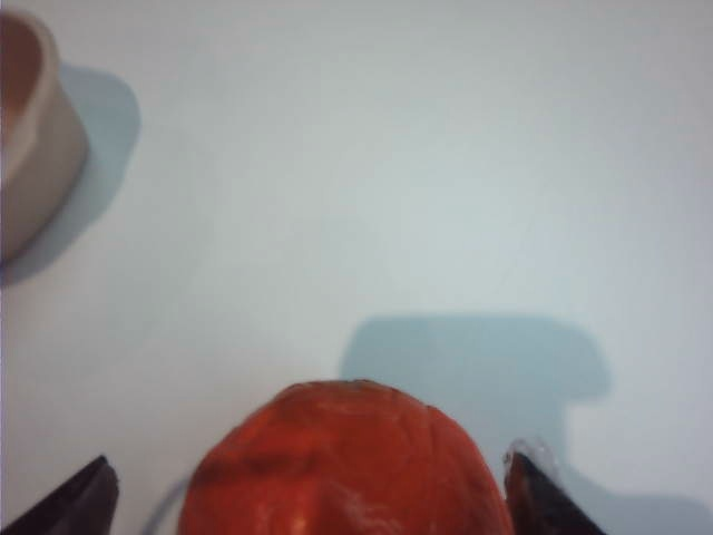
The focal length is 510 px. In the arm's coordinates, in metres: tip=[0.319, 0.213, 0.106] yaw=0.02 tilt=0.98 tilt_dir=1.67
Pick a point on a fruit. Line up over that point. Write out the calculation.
Fruit: pixel (347, 461)
Where the gripper would land: (315, 463)
Offset right in the image ~ 0.006 m
Offset up in the image ~ 0.000 m
Image right, in the arm's axes = (cos(yaw), sin(yaw)) = (cos(0.02), sin(0.02)) = (1.000, 0.020)
Image up, in the arm's axes = (-sin(yaw), cos(yaw)) = (-0.020, 1.000)
Move = offset right * image right + offset up * image up = 0.006 * (1.000, 0.020) + 0.000 * (-0.020, 1.000) = (0.006, 0.000) m
New position = tip + move = (0.319, 0.213) + (0.006, 0.000) = (0.325, 0.213) m
Distance to move = sqrt(0.006**2 + 0.000**2) = 0.006 m
Lined up to begin with (within 0.02 m)? 0.006 < 0.02, so yes
